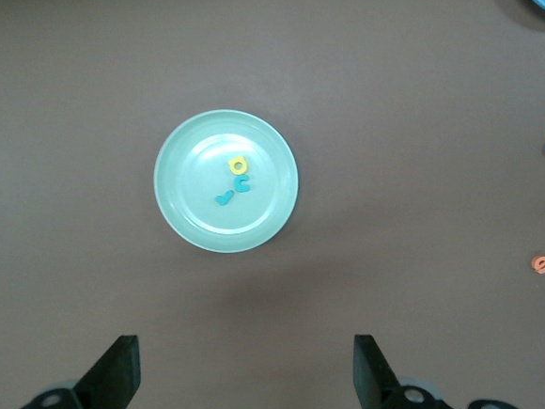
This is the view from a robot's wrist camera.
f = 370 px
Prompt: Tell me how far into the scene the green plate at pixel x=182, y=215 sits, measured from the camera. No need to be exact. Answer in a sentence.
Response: Its depth is about 20 in.

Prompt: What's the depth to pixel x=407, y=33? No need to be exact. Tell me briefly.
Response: Around 20 in.

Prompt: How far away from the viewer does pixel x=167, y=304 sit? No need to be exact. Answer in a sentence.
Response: It's 21 in away.

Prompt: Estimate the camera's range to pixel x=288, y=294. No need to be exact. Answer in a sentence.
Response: The camera is 22 in from pixel x=288, y=294.

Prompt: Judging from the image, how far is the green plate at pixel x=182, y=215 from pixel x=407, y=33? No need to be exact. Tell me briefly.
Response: About 16 in.

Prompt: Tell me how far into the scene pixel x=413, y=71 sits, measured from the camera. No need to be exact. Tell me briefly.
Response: Roughly 20 in.

